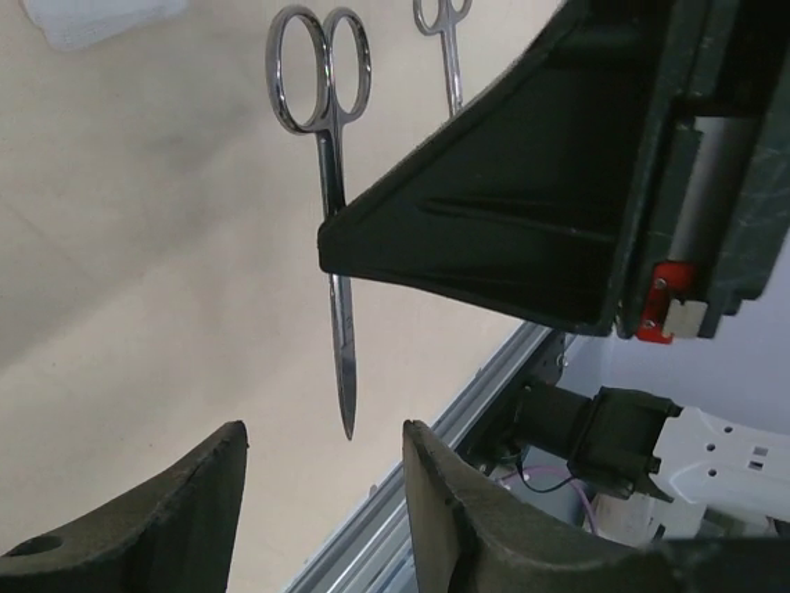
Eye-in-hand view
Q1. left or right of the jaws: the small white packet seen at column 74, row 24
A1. Left.

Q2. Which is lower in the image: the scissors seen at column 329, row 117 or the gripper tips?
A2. The gripper tips.

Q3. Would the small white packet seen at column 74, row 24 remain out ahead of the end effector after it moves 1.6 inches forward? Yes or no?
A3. Yes.

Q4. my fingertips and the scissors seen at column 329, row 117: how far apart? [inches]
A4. Roughly 3.3 inches.

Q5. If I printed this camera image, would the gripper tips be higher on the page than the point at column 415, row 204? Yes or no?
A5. No.

